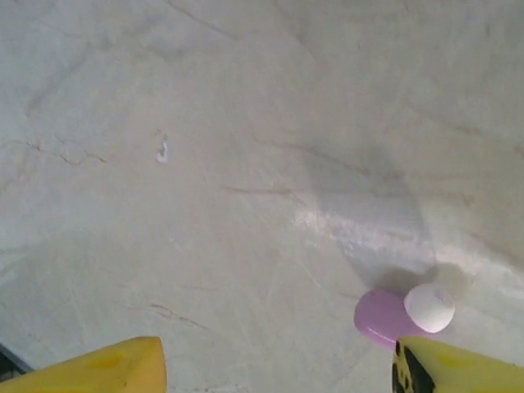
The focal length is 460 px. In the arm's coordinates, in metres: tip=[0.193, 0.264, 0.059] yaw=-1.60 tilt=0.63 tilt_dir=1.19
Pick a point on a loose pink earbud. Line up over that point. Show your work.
Loose pink earbud: at (400, 314)
Spot straight below the gripper: (377, 270)
Offset right in the image ≈ 0.008 m
Offset up in the image ≈ -0.010 m
Image right, in the arm's axes = (cos(yaw), sin(yaw)) = (cos(-1.60), sin(-1.60)) = (-0.029, -1.000)
Image up, in the arm's axes = (-sin(yaw), cos(yaw)) = (1.000, -0.029)
Move = offset right * image right + offset up * image up = 0.008 * (-0.029, -1.000) + (-0.010) * (1.000, -0.029) = (-0.010, -0.008) m
Target = tip + move = (0.193, 0.264) + (-0.010, -0.008) = (0.183, 0.256) m
Length of the move = sqrt((-0.010)^2 + (-0.008)^2) = 0.013 m
Lined up already (within 0.02 m)? 0.013 < 0.02, so yes
